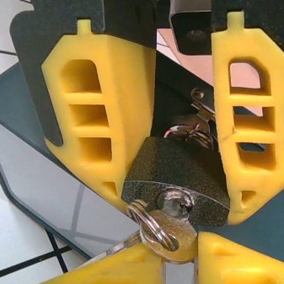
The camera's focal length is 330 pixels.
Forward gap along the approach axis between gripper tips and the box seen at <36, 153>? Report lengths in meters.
~0.048 m
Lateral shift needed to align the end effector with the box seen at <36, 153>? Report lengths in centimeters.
Left: 5.6 cm
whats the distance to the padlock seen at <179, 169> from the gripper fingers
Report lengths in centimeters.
~2.4 cm
